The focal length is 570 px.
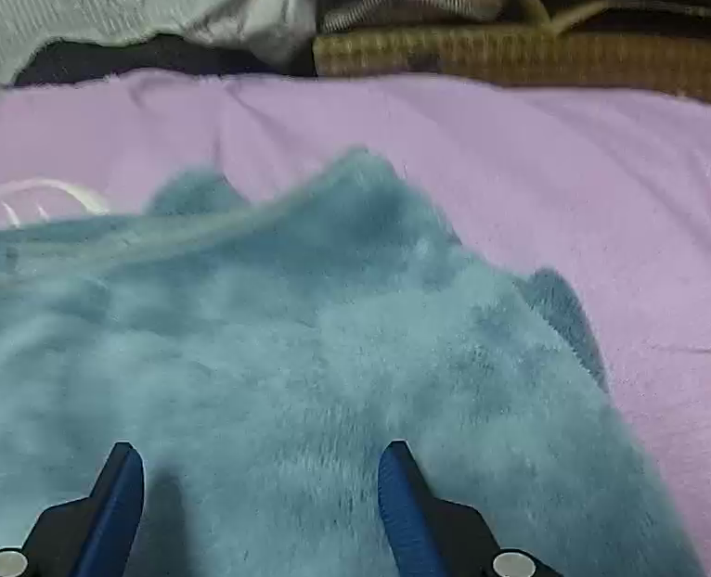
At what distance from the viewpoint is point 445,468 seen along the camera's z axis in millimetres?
115

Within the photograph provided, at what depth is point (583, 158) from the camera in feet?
0.745

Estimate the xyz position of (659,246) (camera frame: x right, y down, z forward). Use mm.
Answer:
(113, -16, 190)

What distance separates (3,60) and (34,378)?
49.1cm

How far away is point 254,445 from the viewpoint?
0.127 metres

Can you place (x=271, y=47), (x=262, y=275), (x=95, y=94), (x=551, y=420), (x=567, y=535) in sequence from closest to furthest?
(x=567, y=535) < (x=551, y=420) < (x=262, y=275) < (x=95, y=94) < (x=271, y=47)

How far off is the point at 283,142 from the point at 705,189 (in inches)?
7.69

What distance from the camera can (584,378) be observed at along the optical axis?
0.403 feet

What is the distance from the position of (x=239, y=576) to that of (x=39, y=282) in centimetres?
11.9

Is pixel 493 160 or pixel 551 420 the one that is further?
pixel 493 160

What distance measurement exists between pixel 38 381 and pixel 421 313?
10.7 cm

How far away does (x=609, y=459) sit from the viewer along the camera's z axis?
0.106 metres

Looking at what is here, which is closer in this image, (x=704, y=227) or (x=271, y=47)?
(x=704, y=227)

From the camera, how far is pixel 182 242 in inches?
7.37

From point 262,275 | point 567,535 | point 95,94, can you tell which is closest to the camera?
point 567,535

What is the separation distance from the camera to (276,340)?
154mm

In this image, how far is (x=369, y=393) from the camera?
13.4cm

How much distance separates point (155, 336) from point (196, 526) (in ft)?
0.202

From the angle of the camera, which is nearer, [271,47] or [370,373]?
[370,373]

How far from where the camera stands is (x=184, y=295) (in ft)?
0.559

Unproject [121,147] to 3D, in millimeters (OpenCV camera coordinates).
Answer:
(-129, -81, 295)

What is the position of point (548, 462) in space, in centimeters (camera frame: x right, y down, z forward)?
(4.0, 3.5, 10.9)

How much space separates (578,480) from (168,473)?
0.297 feet
